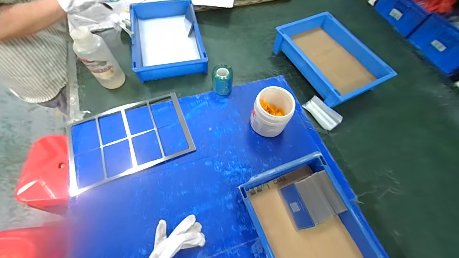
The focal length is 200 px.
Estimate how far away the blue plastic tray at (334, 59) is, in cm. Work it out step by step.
Opposite edges: (276, 28), (396, 74)
Physical size ~ 40.9 cm
Apparent size = sqrt((396 - 276)**2 + (74 - 28)**2) = 129 px
Depth = focal length * physical size / apparent size = 200 * 40.9 / 129 = 63.4 cm
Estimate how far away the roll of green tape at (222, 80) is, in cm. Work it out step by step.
Opposite edges: (222, 64), (222, 95)
Physical size ~ 9.0 cm
Apparent size = 95 - 64 = 31 px
Depth = focal length * physical size / apparent size = 200 * 9.0 / 31 = 58.1 cm
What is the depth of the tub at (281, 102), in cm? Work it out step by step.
Opposite edges: (272, 86), (272, 137)
Physical size ~ 13.4 cm
Apparent size = 137 - 86 = 51 px
Depth = focal length * physical size / apparent size = 200 * 13.4 / 51 = 52.5 cm
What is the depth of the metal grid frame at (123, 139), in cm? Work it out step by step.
Opposite edges: (69, 165), (185, 120)
Physical size ~ 32.7 cm
Apparent size = sqrt((185 - 69)**2 + (165 - 120)**2) = 124 px
Depth = focal length * physical size / apparent size = 200 * 32.7 / 124 = 52.7 cm
